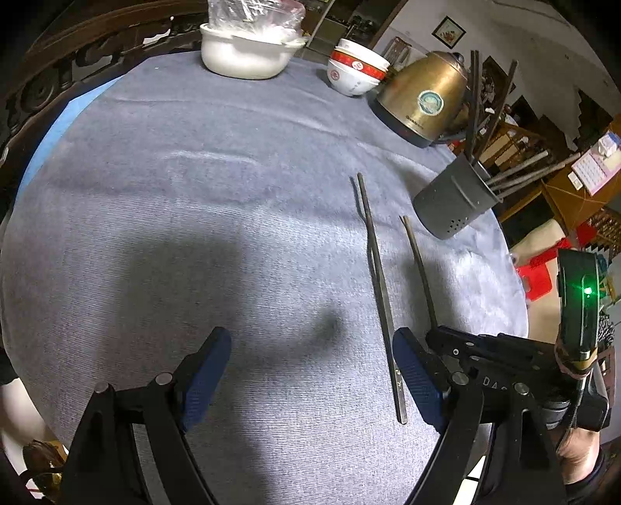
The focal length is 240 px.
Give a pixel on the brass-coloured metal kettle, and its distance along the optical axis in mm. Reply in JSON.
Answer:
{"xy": [422, 101], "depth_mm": 323}

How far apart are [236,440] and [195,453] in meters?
0.027

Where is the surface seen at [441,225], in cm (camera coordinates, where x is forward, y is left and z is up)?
(25.8, -16.2, 5.0)

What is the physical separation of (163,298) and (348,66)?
0.465m

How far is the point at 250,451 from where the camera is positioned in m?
0.107

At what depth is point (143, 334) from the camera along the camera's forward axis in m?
0.111

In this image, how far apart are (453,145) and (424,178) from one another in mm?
3145

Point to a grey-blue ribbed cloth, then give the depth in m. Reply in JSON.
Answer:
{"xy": [232, 194], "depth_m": 0.179}

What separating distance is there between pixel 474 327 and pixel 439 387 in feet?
0.761

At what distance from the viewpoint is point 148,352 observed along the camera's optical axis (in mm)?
109

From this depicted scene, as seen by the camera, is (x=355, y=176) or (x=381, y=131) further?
(x=381, y=131)

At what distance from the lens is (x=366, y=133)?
1.091 ft

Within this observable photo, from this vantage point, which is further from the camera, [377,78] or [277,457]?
[377,78]

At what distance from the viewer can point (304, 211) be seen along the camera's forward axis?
200 millimetres

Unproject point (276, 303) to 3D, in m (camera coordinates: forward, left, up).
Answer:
(0.156, 0.022, -0.024)

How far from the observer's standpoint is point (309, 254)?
0.602 feet

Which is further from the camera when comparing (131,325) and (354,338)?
(354,338)

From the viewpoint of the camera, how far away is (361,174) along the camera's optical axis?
25.0 cm

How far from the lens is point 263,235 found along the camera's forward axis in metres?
0.174

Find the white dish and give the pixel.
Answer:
(248, 58)
